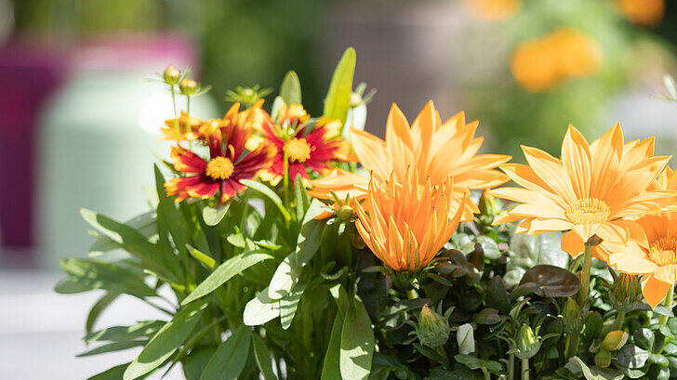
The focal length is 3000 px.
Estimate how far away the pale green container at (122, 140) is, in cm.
405.4
